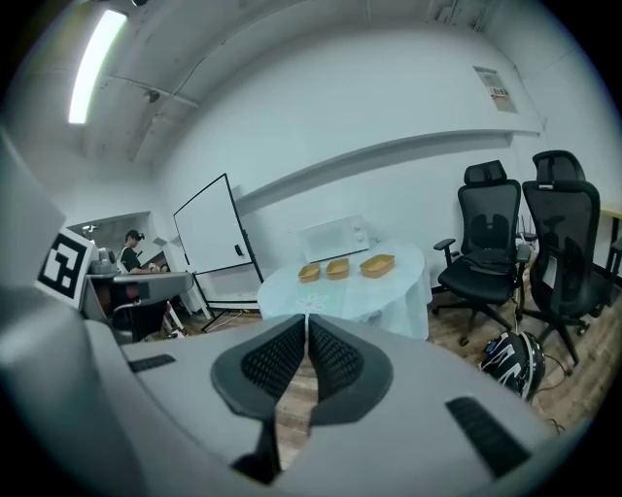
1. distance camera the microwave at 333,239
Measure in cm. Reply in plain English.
Seen from the camera, the microwave at 333,239 lies at a depth of 97cm.
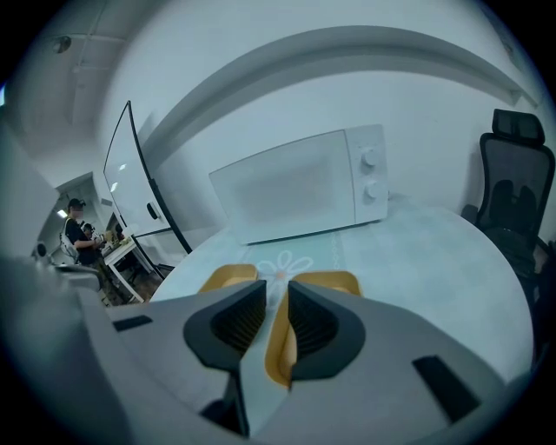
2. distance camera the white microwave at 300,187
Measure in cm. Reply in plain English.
Seen from the camera, the white microwave at 300,187 lies at a depth of 31cm.
